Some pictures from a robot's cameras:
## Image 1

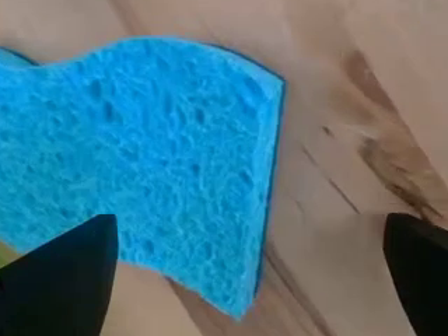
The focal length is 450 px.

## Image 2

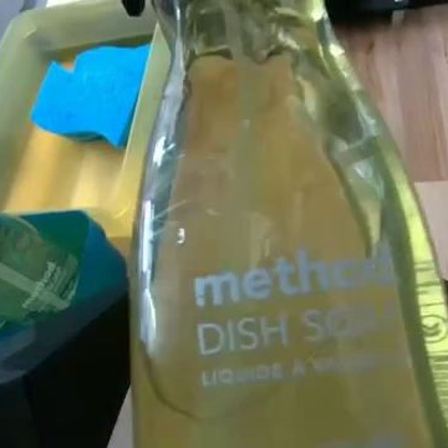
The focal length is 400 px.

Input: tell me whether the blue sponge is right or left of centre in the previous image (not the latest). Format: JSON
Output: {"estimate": "left"}
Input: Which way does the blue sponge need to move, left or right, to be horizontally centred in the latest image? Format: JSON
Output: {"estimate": "right"}
